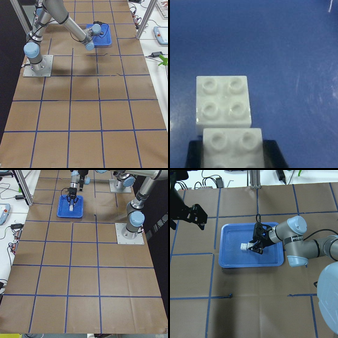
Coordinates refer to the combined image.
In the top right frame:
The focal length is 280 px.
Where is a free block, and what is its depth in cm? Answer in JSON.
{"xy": [223, 101], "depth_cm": 16.7}
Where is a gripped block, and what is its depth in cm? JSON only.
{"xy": [233, 162], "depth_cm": 14.2}
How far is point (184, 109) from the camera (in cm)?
18.4
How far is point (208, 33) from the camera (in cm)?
22.0
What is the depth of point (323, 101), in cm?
18.9
